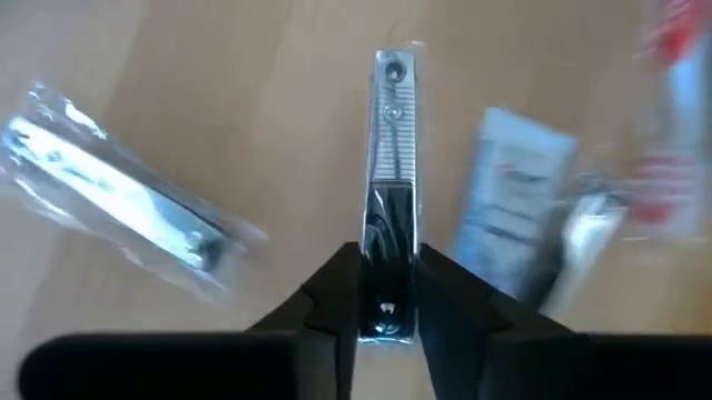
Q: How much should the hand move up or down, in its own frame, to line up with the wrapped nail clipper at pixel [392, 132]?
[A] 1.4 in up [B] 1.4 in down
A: [A] 1.4 in up
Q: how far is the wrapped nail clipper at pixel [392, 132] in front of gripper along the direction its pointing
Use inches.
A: 0.3 in
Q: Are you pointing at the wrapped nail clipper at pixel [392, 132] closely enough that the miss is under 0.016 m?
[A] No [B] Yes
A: [A] No
